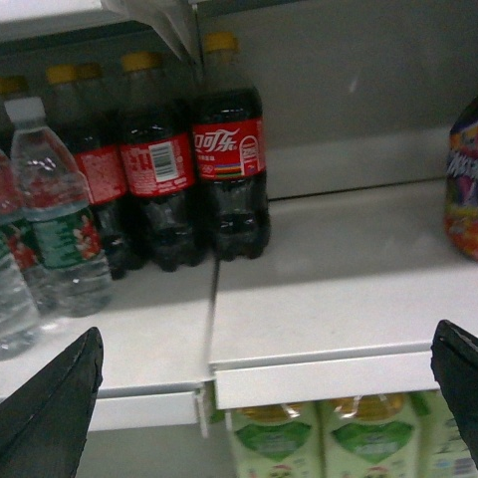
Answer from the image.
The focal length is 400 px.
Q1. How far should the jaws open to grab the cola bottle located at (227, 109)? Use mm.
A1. around 73 mm

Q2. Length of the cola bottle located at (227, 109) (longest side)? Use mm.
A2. around 248 mm

